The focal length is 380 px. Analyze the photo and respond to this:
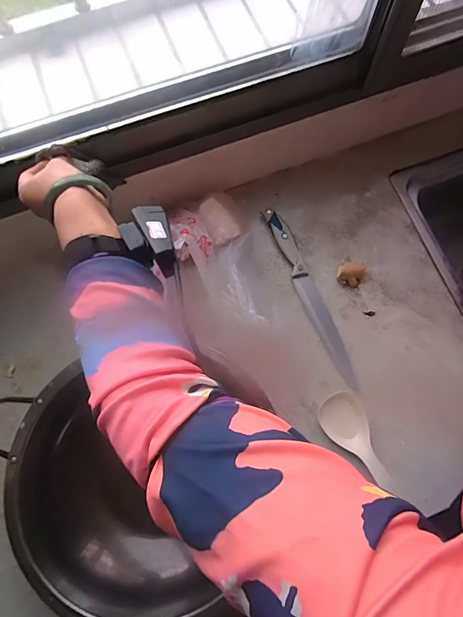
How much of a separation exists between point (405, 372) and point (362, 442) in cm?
12.6

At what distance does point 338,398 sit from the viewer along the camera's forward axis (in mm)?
564

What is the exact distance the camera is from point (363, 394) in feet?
1.855

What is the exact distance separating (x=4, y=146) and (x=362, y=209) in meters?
0.524

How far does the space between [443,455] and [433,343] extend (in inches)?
6.53

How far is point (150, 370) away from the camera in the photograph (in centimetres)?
26.2

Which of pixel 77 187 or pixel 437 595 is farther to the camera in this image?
pixel 77 187

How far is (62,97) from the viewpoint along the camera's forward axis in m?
0.572

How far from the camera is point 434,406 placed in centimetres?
56.2

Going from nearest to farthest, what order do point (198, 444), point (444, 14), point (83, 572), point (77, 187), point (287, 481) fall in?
1. point (287, 481)
2. point (198, 444)
3. point (77, 187)
4. point (83, 572)
5. point (444, 14)

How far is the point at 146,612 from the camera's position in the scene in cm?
45.1

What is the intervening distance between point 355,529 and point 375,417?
440 mm

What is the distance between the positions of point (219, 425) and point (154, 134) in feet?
1.326

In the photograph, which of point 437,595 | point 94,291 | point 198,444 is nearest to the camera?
point 437,595

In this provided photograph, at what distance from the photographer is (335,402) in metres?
0.562

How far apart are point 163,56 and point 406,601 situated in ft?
2.189

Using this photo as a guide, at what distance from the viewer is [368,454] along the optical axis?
0.539 metres

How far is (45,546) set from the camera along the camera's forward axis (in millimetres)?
459

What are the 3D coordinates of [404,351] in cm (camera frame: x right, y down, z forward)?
(27.2, 6.8, 58.1)

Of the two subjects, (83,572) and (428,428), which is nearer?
(83,572)

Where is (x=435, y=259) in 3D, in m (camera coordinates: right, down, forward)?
(0.342, -0.081, 0.616)

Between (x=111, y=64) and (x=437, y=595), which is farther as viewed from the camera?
(x=111, y=64)

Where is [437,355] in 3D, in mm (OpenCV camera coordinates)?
(322, 74, 575)
